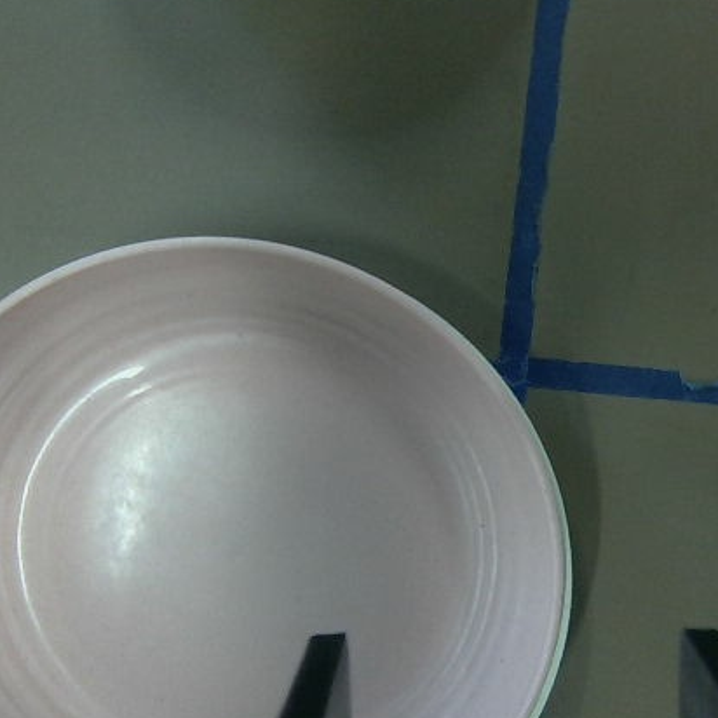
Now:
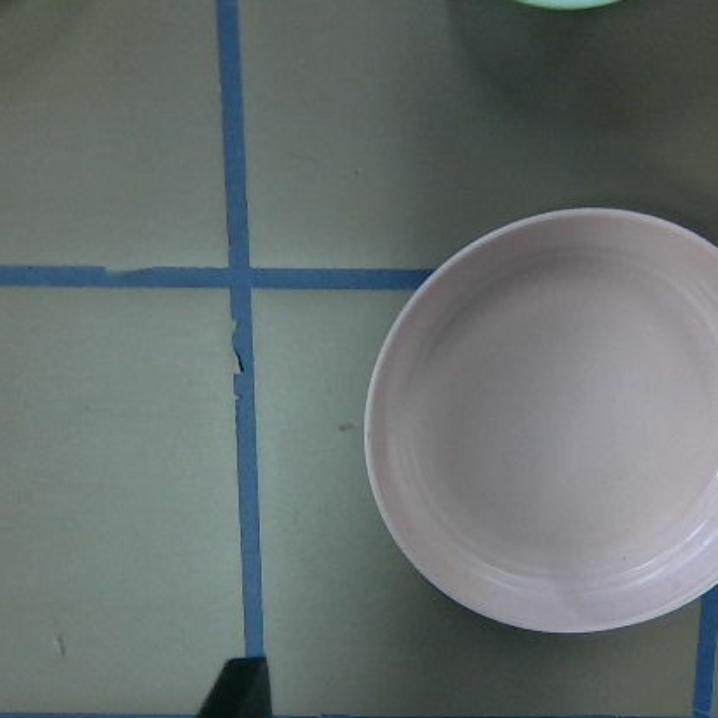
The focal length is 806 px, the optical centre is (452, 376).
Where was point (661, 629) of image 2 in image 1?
out of view
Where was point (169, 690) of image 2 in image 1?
out of view
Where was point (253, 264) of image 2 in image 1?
out of view
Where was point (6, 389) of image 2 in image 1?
out of view
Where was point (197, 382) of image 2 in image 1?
out of view
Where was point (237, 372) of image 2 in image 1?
out of view
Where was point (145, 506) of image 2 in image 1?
out of view
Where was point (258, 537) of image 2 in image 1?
out of view
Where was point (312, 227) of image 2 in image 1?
out of view
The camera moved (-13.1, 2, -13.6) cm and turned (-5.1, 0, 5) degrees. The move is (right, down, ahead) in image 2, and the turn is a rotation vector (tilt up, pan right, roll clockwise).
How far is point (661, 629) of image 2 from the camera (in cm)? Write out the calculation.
Match in image 1: out of view, so can't triangulate
Depth ≈ 45.3 cm
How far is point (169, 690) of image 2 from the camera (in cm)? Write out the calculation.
Match in image 1: out of view, so can't triangulate
Depth ≈ 45.4 cm
